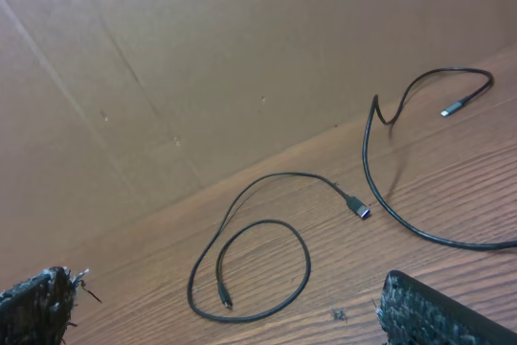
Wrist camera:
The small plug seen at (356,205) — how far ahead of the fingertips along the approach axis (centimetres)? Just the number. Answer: 25.1
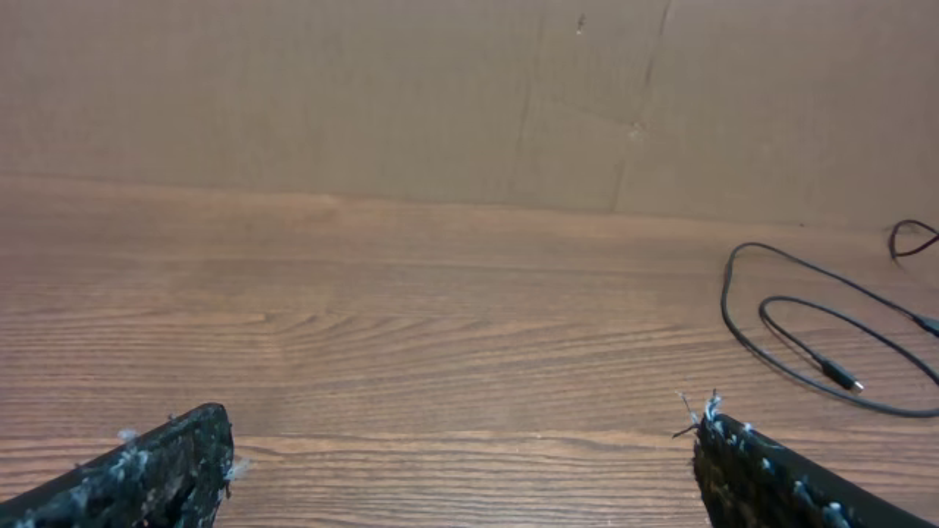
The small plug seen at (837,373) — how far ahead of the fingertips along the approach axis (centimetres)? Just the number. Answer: 24.4
